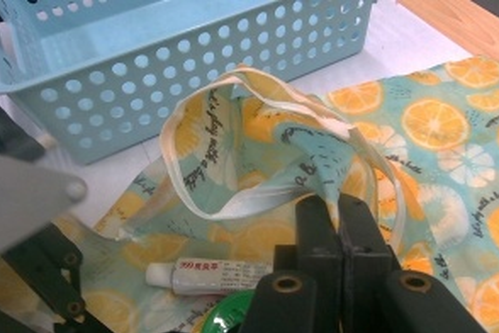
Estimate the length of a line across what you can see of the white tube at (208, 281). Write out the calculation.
True size ≈ 1.9 cm
Opposite edges: (208, 260), (208, 294)
Apparent size = 294 − 260 = 34 px
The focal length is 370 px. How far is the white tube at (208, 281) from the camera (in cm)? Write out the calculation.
Distance = focal length × true size ÷ apparent size = 370 × 1.9 ÷ 34 = 20.7 cm
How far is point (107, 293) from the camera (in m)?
0.225
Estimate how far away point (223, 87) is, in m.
0.129
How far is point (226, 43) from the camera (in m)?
0.264
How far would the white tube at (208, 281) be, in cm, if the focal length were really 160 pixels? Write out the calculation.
Distance = focal length × true size ÷ apparent size = 160 × 1.9 ÷ 34 = 8.9 cm
